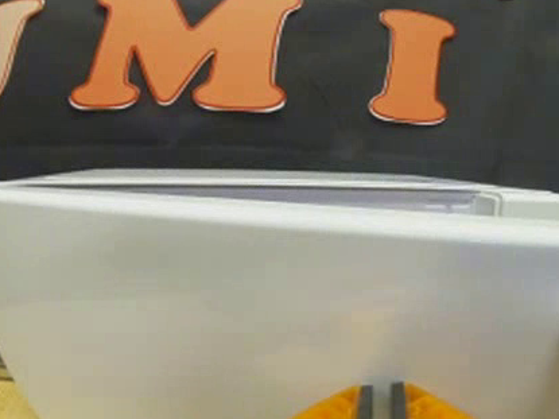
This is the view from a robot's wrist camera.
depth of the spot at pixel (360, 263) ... 5.3 inches
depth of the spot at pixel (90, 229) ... 6.2 inches
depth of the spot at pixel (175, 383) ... 6.7 inches
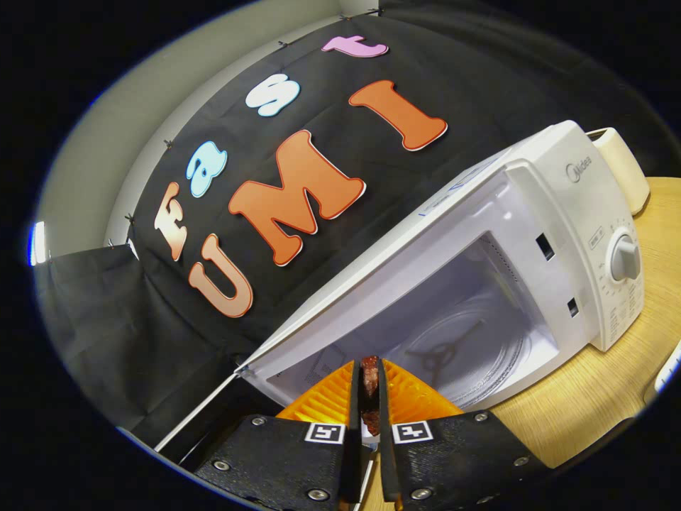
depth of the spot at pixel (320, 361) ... 13.4 inches
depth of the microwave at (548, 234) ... 4.1 inches
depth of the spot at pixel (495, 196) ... 4.5 inches
